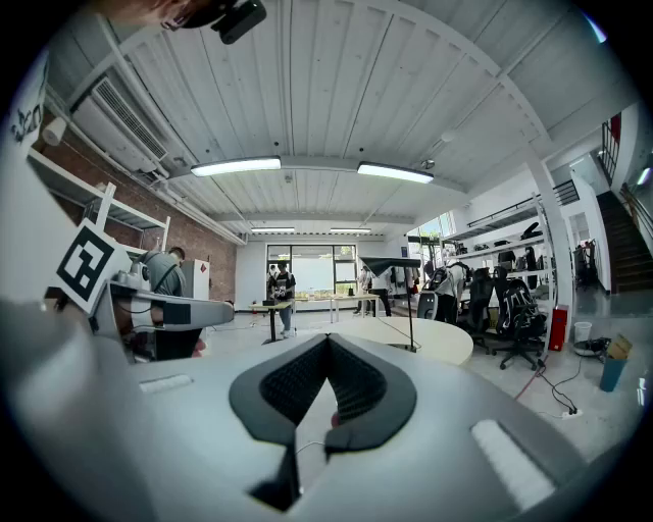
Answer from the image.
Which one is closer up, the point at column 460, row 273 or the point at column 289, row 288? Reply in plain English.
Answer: Of the point at column 460, row 273 and the point at column 289, row 288, the one in front from the camera's view is the point at column 460, row 273.
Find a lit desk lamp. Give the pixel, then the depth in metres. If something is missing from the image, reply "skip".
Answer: skip
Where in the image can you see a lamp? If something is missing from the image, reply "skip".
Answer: column 408, row 263
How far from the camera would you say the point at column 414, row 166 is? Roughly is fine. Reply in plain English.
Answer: Seen from the camera, the point at column 414, row 166 lies at a depth of 1.8 metres.
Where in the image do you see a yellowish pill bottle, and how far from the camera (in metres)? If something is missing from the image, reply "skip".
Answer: skip
